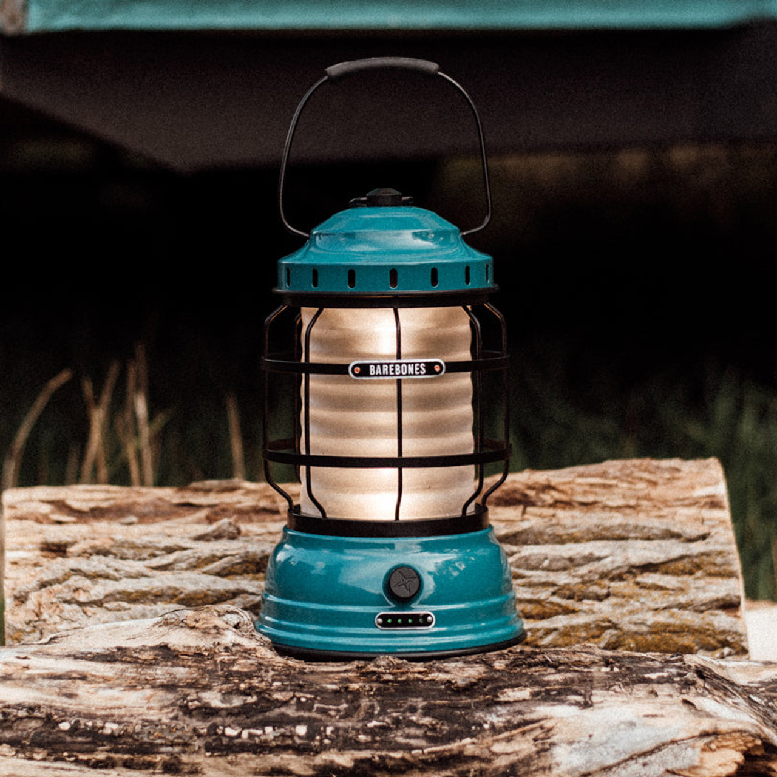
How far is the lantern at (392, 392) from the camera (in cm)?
116.7
